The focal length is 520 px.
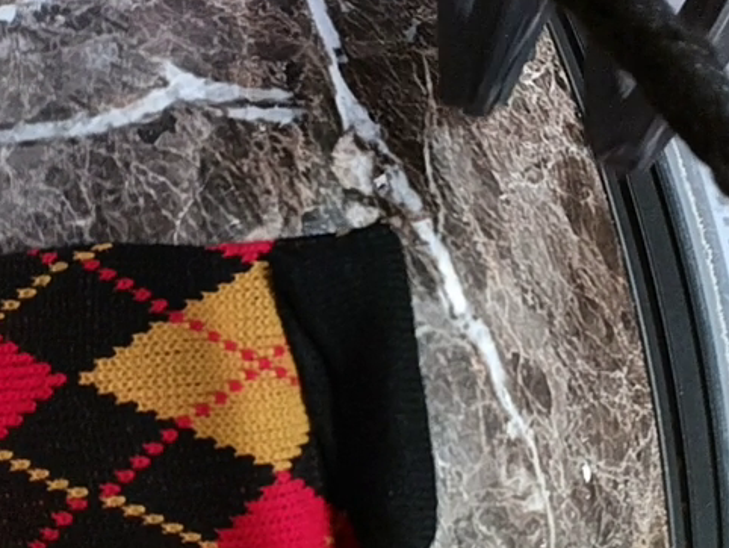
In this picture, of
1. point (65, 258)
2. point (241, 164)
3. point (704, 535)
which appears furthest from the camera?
point (704, 535)

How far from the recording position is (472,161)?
0.445 ft

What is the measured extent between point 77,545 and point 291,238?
6.7cm

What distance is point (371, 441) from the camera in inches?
3.48

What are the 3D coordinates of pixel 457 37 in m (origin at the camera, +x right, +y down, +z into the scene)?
(0.015, -0.040, 0.081)

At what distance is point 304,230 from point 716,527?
20.0cm

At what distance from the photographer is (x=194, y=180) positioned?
0.320ft

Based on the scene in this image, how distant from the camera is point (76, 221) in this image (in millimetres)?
85

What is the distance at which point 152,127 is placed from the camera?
9.6 cm

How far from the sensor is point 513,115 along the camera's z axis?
150 mm

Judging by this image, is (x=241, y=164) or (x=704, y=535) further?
(x=704, y=535)

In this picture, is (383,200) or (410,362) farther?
(383,200)

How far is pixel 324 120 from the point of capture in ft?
0.380

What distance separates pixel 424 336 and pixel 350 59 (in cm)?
7.1

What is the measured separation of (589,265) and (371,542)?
10.8 cm

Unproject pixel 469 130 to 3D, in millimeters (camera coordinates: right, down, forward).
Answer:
(29, -40, 138)

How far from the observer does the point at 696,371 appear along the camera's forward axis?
172 millimetres

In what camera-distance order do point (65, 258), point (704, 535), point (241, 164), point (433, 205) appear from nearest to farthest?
point (65, 258) < point (241, 164) < point (433, 205) < point (704, 535)

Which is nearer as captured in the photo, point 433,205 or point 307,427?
point 307,427

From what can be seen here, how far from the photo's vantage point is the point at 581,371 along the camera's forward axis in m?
0.137

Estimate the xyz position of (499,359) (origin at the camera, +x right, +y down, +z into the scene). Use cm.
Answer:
(3.3, 2.1, 12.3)

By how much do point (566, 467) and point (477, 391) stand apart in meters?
0.038

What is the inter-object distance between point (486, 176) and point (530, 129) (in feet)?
0.099
